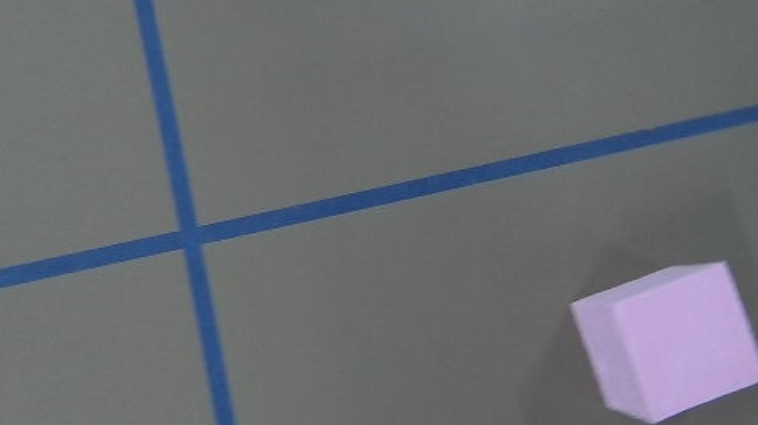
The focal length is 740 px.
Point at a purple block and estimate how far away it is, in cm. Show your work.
Pixel: (669, 342)
Opposite edges: (594, 369), (745, 315)
Apparent span = √((745 - 594)² + (369 - 315)²) = 160 px
Actual span ≈ 8.0 cm
Depth = focal length × actual span / apparent span = 740 × 8.0 / 160 = 37.0 cm
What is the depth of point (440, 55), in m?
0.421
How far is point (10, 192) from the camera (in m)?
0.397
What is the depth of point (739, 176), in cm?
42.6
